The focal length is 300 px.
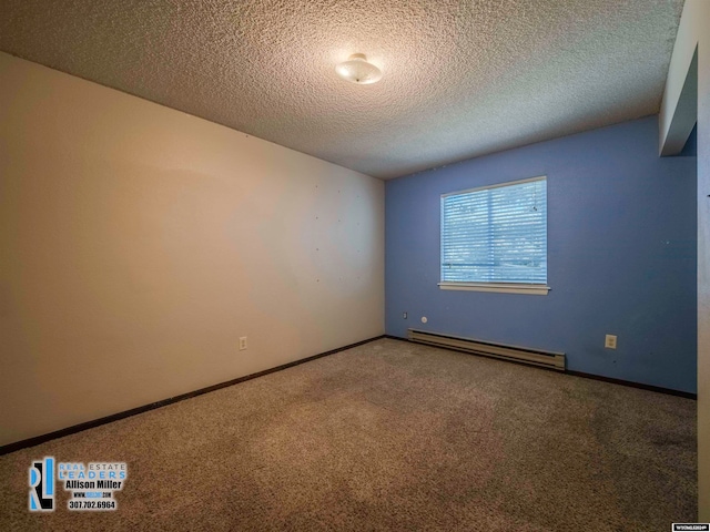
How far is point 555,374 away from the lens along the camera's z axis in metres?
2.87

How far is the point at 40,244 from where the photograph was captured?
1844 millimetres

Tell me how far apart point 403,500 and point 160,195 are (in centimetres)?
253

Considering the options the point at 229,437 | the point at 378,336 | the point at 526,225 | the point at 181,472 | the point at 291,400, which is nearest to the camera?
the point at 181,472

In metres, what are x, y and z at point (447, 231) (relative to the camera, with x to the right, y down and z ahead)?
(1.18, -0.44, 3.83)

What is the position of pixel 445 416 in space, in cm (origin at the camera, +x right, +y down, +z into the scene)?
(63, 104, 209)

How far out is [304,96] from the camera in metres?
2.23

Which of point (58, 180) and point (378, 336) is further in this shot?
point (378, 336)

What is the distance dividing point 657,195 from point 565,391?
70.1 inches

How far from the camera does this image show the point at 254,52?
5.77 feet

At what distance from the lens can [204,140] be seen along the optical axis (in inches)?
101

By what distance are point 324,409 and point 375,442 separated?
543 mm

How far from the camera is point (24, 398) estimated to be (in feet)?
5.88

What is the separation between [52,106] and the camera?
1.88 m

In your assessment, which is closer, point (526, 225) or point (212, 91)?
point (212, 91)

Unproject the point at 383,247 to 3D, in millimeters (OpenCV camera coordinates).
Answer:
(414, -268, 4410)

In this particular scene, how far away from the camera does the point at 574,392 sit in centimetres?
246

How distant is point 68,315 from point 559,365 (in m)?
3.98

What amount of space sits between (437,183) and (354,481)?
3.38 metres

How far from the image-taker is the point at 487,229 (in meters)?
3.46

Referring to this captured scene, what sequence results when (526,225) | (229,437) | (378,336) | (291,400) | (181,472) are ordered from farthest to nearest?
(378,336), (526,225), (291,400), (229,437), (181,472)

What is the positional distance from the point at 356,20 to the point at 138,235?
2.02 m

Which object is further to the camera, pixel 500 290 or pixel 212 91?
pixel 500 290
